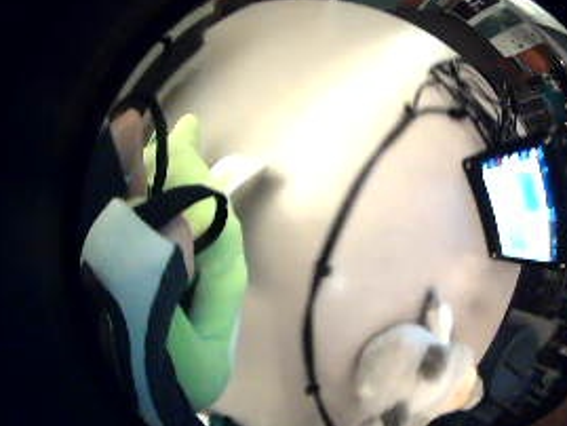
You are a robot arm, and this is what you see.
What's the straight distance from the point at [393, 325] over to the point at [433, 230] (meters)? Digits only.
0.084
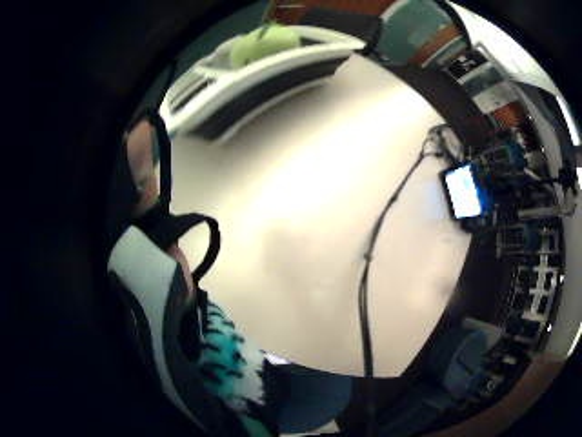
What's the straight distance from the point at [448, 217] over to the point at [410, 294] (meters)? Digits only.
0.197
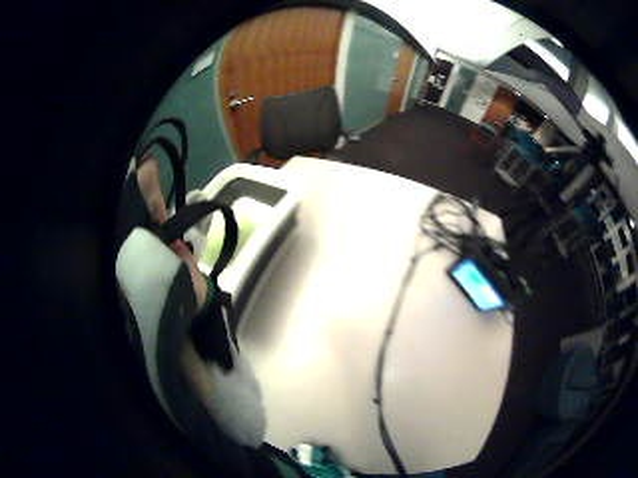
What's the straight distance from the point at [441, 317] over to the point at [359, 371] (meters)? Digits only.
0.176
